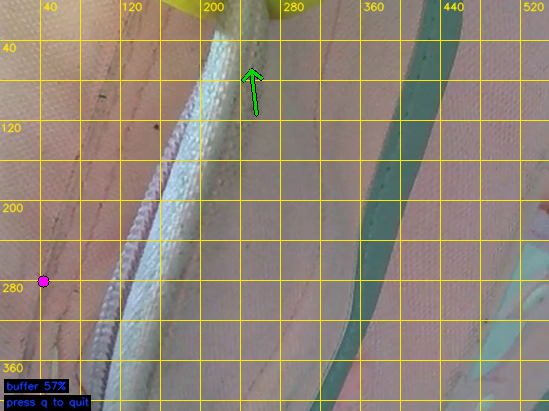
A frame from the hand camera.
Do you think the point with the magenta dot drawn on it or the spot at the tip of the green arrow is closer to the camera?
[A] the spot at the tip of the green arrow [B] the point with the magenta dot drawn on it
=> [A]
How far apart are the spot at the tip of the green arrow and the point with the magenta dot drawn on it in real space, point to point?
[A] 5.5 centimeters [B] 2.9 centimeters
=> [A]
